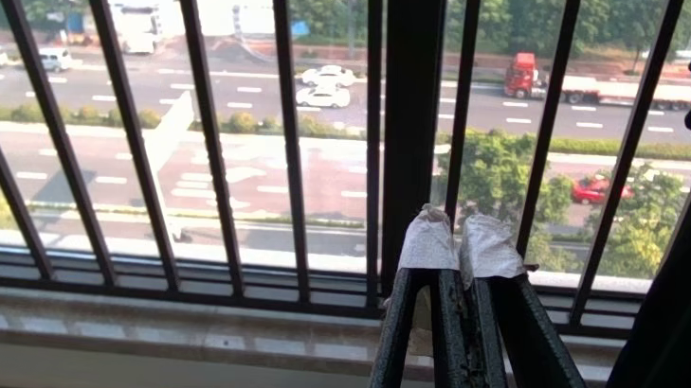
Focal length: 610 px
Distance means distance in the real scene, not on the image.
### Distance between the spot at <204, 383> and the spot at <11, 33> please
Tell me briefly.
Estimated: 68.9 cm.

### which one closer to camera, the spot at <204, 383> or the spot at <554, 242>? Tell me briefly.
The spot at <554, 242> is nearer.

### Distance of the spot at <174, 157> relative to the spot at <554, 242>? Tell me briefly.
It's about 65.2 cm.

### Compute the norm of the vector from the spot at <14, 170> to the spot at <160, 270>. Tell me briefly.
They're about 29.7 cm apart.

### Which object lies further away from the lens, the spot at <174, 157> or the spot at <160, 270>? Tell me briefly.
The spot at <160, 270> is the farther one.

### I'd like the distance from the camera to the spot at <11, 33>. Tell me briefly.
That's 95.8 cm.

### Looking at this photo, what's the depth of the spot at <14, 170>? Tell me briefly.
The depth is 112.1 cm.

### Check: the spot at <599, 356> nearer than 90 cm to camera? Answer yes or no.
No

